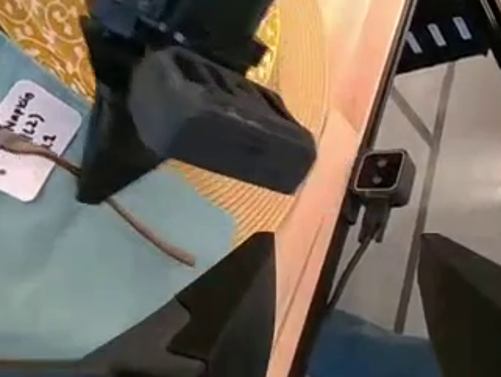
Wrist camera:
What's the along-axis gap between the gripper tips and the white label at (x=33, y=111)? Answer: 14.7 cm
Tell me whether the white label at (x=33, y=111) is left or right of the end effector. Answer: left
